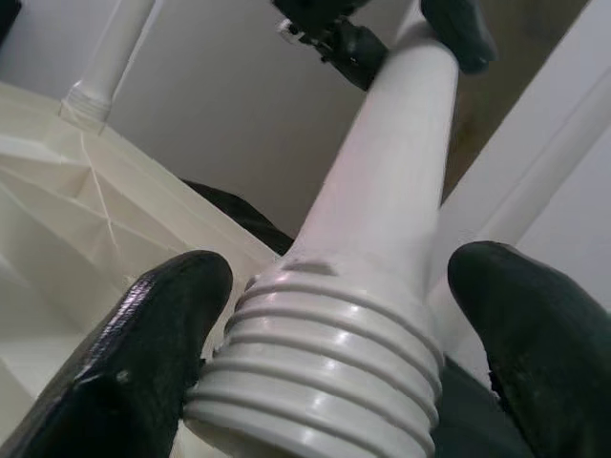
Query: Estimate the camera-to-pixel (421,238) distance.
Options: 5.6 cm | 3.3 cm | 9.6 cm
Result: 9.6 cm
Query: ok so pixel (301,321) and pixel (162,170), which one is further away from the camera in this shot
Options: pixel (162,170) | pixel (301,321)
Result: pixel (162,170)
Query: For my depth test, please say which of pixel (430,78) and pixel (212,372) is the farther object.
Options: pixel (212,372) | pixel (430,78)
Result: pixel (430,78)
